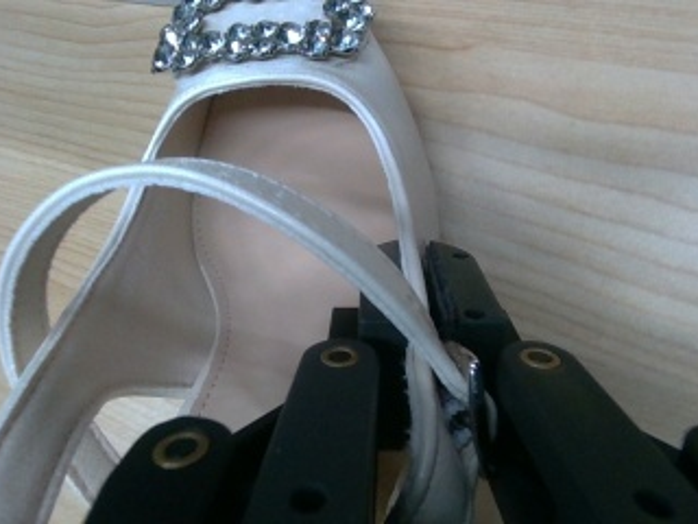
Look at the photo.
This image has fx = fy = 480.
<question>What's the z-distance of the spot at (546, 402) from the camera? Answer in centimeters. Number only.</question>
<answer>6.2</answer>
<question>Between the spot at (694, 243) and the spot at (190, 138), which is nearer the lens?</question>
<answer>spot at (694, 243)</answer>
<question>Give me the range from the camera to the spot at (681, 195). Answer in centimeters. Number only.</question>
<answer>12.4</answer>
